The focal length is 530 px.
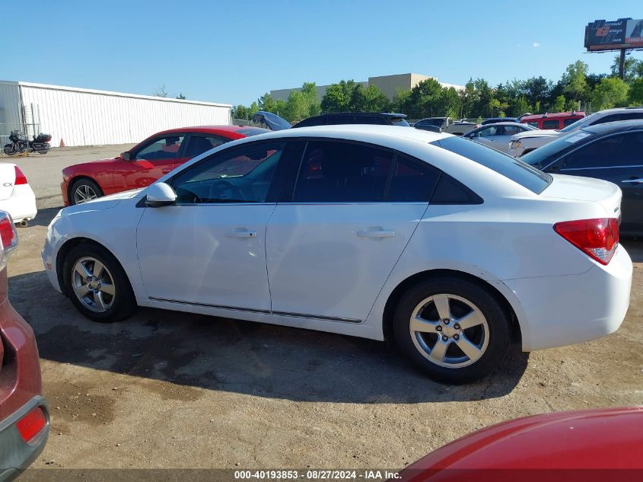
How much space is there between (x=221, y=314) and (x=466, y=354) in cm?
187

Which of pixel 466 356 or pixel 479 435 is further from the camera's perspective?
pixel 466 356

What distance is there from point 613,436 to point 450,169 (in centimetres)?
220

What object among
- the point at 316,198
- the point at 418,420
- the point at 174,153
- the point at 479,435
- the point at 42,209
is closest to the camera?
the point at 479,435

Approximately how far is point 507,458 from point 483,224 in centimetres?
195

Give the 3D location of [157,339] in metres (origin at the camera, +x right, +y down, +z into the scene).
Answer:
(-1.33, 0.80, 4.32)

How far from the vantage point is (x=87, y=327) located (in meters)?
4.57

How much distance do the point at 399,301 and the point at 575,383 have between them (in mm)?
1301

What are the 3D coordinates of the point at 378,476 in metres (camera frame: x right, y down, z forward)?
(0.29, 1.18, 2.68)

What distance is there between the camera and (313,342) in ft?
14.0

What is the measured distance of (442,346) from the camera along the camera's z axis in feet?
11.4

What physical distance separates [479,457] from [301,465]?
1.44 metres

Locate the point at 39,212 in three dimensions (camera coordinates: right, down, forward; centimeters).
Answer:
(-542, -56, 1026)

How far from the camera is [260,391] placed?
353 cm

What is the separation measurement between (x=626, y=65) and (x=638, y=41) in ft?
28.7

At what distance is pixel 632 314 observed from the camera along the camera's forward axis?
468 cm

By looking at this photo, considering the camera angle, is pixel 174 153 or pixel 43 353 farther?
pixel 174 153

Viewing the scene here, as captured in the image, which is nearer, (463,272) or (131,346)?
(463,272)

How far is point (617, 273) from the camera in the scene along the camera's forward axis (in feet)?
10.5

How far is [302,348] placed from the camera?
4.15 m

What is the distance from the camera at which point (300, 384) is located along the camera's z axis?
11.8 ft

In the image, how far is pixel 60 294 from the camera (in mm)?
5430

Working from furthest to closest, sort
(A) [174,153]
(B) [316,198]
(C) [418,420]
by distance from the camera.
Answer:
(A) [174,153] → (B) [316,198] → (C) [418,420]
